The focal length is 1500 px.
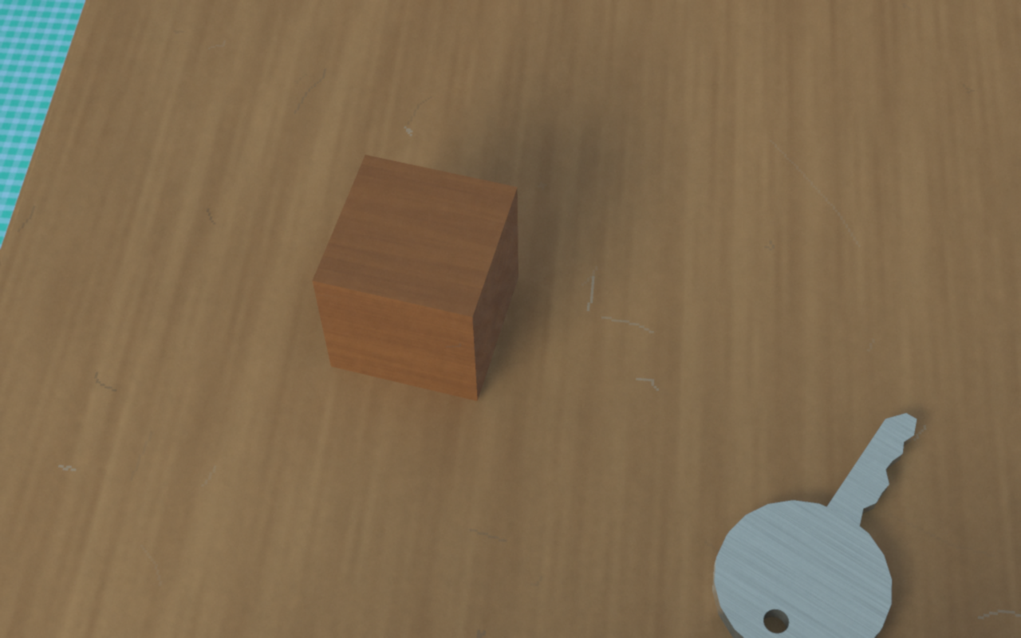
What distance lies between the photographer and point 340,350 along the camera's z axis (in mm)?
256

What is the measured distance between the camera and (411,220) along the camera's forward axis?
0.246 metres

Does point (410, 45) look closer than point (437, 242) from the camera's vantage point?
No

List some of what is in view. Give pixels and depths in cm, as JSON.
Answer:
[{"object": "key", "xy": [813, 557], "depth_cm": 23.8}]

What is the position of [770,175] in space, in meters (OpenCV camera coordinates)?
(0.049, -0.027, 0.283)

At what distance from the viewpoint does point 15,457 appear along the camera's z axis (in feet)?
0.829

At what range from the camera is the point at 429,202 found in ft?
0.812

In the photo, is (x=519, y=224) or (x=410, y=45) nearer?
(x=519, y=224)

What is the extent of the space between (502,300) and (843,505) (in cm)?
6.7

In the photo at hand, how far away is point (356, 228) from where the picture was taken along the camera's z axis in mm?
245

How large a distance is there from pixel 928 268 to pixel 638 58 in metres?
0.072

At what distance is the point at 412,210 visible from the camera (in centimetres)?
24.7

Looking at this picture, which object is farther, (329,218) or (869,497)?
(329,218)

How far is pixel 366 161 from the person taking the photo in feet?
0.828

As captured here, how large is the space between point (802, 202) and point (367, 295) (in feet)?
0.293

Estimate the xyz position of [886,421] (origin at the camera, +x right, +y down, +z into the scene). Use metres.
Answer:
(0.063, 0.017, 0.252)

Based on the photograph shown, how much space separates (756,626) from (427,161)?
109 mm

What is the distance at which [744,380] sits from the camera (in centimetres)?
25.9
